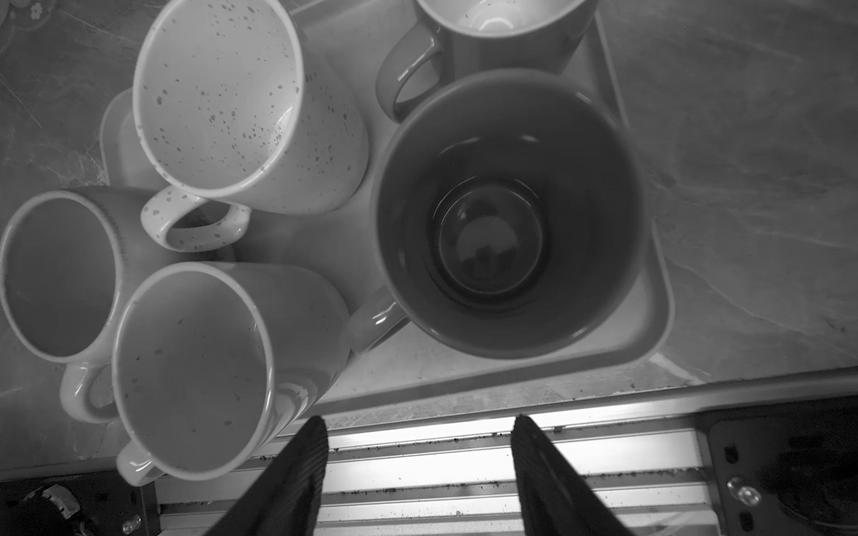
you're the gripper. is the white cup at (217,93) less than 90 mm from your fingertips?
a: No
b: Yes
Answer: a
